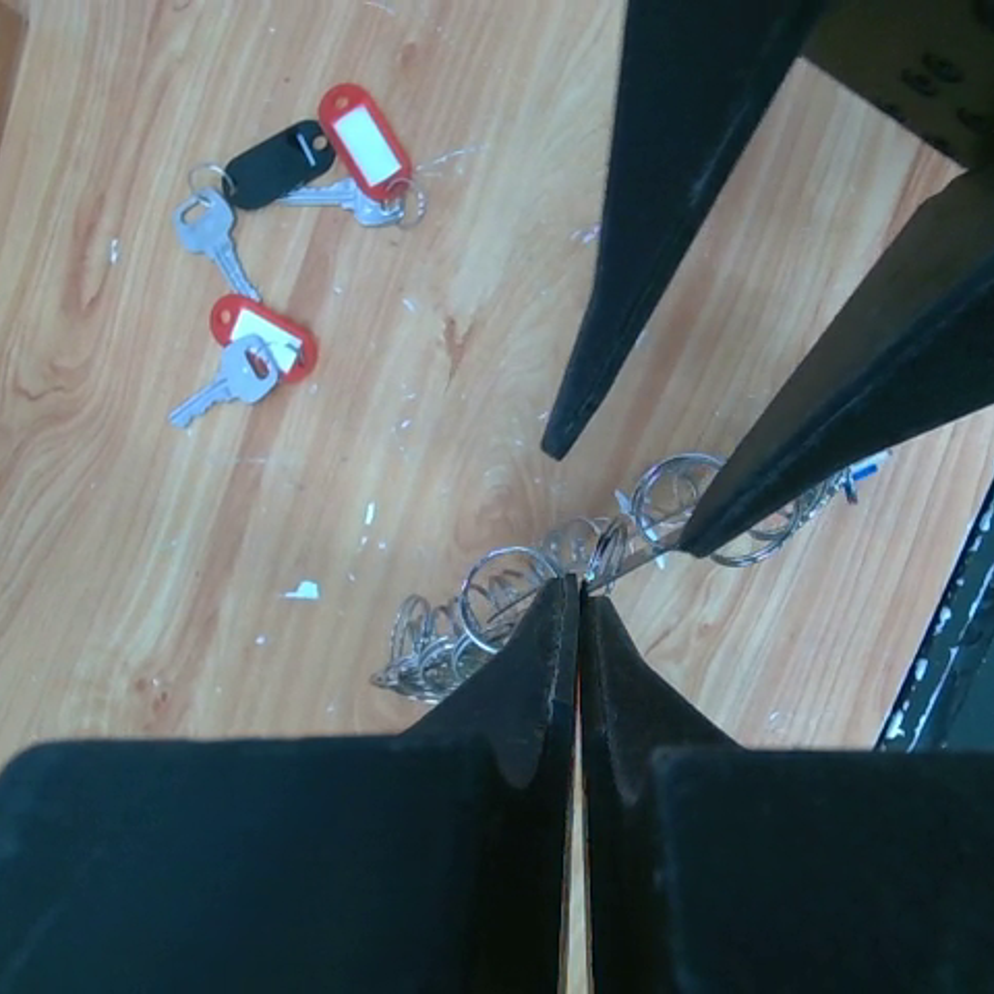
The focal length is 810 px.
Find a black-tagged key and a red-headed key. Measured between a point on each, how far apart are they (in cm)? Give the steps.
Black-tagged key: pixel (290, 156), depth ≈ 31.1 cm
Red-headed key: pixel (355, 125), depth ≈ 30.7 cm
Gap in the image plane ≈ 2.8 cm
Depth gap = 31.1 − 30.7 = 0.4 cm
Total distance = √(gap in the image plane² + depth gap²) = √(2.8² + 0.4²) = 2.8 cm
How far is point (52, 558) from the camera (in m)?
0.338
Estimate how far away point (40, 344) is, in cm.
33.3
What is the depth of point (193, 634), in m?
0.331
